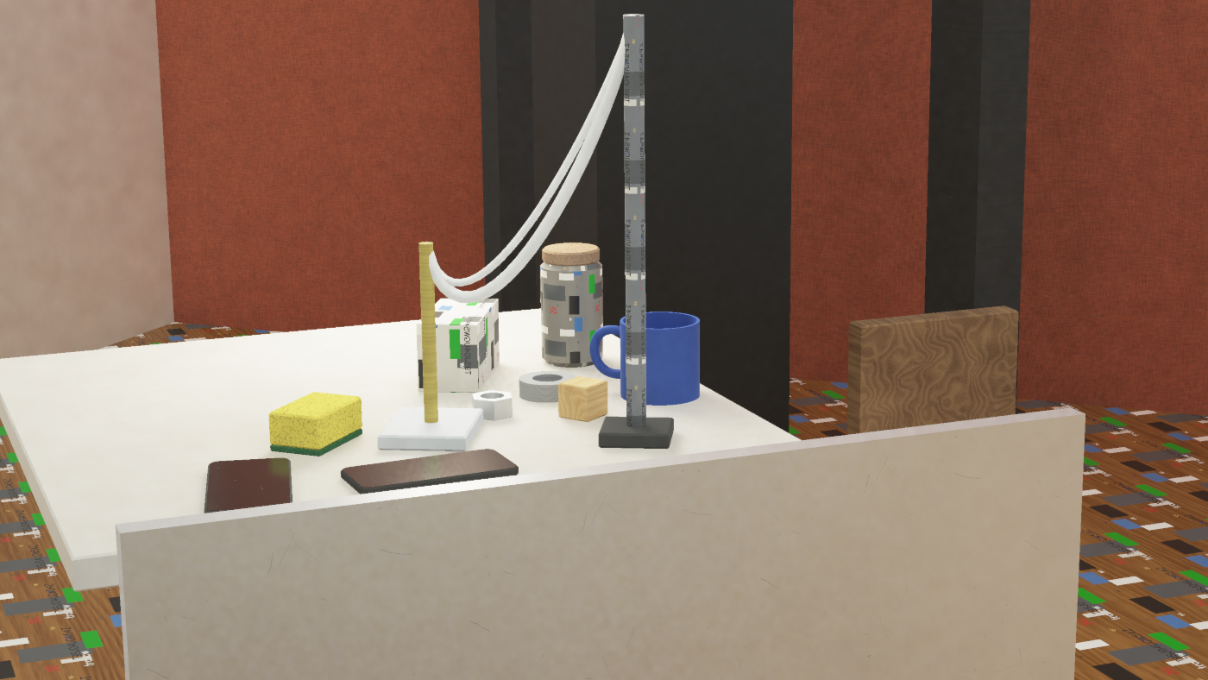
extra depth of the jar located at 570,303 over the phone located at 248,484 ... 0.42 meters
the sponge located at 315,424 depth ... 1.98 meters
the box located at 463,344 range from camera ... 2.21 meters
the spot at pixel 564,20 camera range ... 3.82 meters
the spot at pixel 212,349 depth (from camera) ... 2.43 meters
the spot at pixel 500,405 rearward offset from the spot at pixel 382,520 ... 0.71 meters
